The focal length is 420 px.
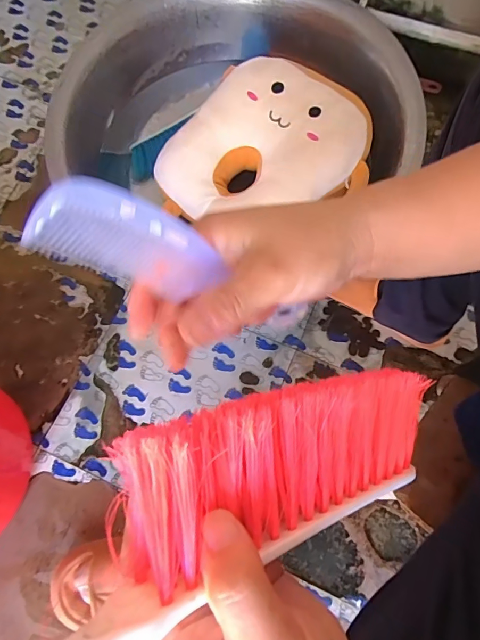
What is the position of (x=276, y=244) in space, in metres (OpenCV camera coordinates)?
(0.017, -0.035, 0.194)

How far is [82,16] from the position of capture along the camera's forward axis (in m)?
0.97

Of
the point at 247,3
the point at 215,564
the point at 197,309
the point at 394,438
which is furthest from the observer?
the point at 247,3

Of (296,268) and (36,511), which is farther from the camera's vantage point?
(36,511)

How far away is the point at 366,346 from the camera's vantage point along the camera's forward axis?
68.8 cm

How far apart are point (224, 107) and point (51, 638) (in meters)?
0.80

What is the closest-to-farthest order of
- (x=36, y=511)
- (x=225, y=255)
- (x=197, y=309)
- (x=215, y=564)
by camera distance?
(x=215, y=564)
(x=197, y=309)
(x=225, y=255)
(x=36, y=511)

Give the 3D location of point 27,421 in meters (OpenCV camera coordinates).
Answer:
(-0.334, 0.160, 0.660)

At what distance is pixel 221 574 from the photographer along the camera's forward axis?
14.4 cm

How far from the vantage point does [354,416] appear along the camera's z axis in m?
0.21

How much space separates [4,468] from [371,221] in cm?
61.3

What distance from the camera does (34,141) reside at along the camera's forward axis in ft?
2.82

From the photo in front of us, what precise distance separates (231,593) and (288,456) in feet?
0.20

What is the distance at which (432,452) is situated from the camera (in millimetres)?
473

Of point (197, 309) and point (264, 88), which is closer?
point (197, 309)

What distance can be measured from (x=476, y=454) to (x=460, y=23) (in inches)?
29.66

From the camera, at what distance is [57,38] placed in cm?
95.3

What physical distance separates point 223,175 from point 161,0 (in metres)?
0.35

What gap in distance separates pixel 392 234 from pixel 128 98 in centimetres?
79.7

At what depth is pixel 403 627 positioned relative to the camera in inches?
12.14

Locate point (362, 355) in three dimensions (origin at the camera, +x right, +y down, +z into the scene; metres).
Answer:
(0.199, 0.058, 0.682)

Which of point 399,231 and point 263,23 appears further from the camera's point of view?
point 263,23

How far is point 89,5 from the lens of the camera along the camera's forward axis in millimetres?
975
